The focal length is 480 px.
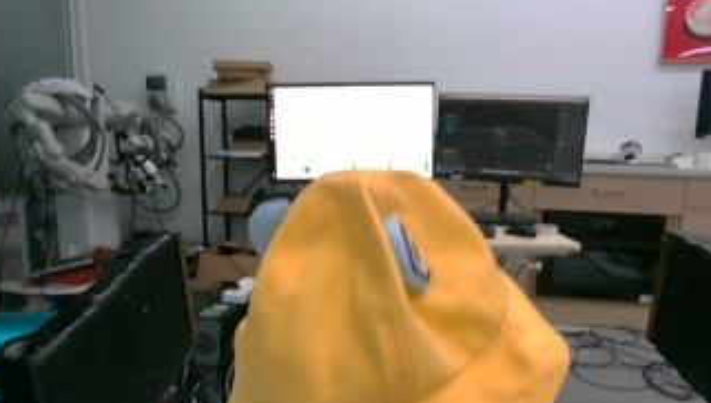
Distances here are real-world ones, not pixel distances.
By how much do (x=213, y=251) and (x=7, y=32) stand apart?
175.2 centimetres

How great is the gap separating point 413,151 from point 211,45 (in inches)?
80.81

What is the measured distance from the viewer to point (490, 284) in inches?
10.75

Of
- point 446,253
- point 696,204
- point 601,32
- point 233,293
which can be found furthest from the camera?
point 601,32

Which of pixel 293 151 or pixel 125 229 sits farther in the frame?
pixel 125 229

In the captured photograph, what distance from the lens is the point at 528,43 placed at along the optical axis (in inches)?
111.08

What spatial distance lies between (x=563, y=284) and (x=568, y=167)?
3.193 feet

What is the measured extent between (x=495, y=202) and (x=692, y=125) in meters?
1.376

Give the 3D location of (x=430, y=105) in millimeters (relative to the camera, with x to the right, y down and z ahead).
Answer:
(276, -351, 1773)

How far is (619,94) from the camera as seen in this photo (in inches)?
107.98

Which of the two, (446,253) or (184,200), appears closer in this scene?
(446,253)

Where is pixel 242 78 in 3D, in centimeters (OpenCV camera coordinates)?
(-71.6, -77.8, 311.6)

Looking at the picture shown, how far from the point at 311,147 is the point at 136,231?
2166 millimetres

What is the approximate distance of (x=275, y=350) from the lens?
240 millimetres

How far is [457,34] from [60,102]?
88.60 inches

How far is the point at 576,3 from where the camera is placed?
2744mm

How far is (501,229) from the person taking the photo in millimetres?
1666

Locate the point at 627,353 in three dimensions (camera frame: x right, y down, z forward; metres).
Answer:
(1.253, 0.699, 2.143)

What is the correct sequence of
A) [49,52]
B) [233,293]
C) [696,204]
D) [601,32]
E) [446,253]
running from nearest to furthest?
[446,253] < [233,293] < [696,204] < [601,32] < [49,52]

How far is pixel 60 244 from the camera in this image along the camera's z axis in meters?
2.810

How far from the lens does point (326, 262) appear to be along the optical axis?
259 mm

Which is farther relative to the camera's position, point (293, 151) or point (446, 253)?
point (293, 151)

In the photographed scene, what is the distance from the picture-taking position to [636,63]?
8.885 ft
